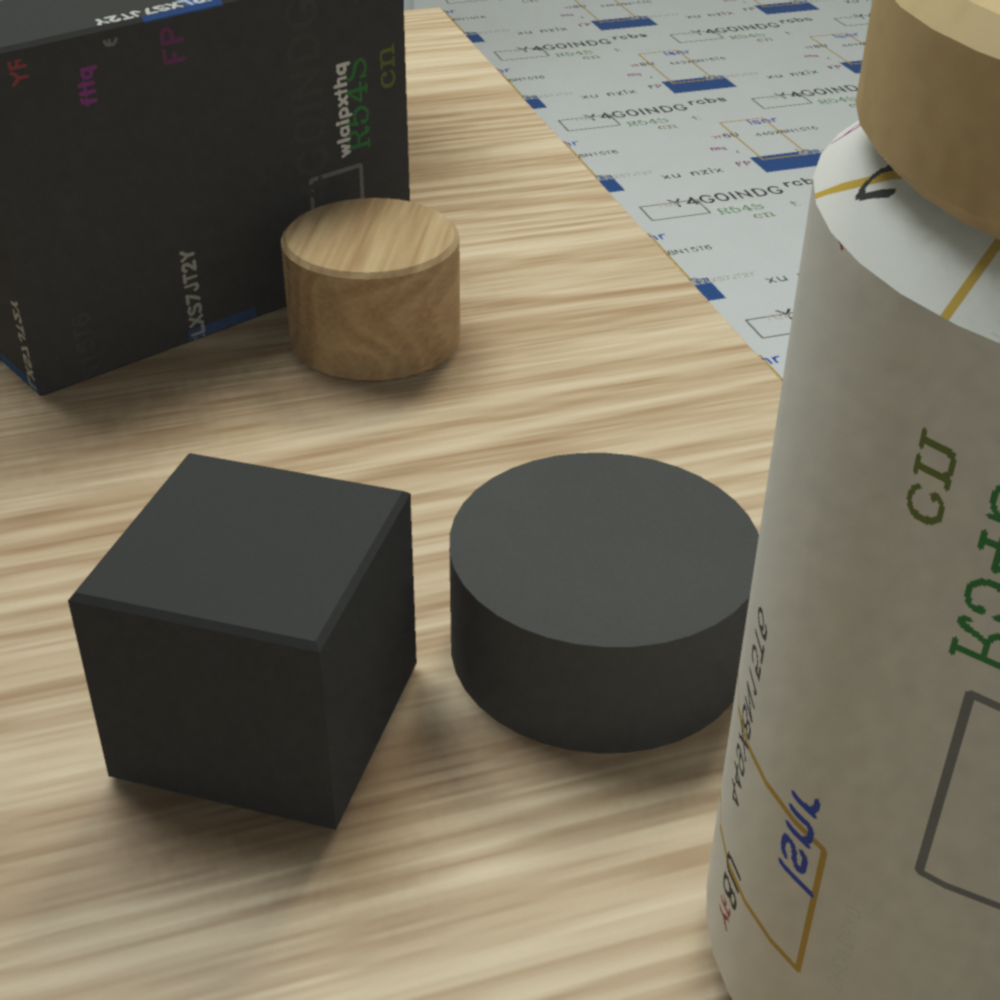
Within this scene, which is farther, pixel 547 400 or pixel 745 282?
pixel 745 282

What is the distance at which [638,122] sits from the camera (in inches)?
79.33

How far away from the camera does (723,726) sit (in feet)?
0.688

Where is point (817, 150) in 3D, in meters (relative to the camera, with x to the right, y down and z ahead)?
(0.442, -0.487, 1.937)

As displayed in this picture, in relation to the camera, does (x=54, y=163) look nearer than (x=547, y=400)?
Yes

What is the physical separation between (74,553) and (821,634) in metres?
0.155

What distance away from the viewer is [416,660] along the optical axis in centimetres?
21.9

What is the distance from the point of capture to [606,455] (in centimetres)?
23.0

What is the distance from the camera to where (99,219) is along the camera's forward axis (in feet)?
0.892

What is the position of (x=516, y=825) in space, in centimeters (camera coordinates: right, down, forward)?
(0.2, 4.5, 19.4)

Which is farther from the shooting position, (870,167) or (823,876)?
(823,876)

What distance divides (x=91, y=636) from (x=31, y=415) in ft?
0.355

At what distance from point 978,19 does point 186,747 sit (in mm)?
139

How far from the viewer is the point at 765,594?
0.456 feet

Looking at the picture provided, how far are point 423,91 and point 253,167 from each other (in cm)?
14.7

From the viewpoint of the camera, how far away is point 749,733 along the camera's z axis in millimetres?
148

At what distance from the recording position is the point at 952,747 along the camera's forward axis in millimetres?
119
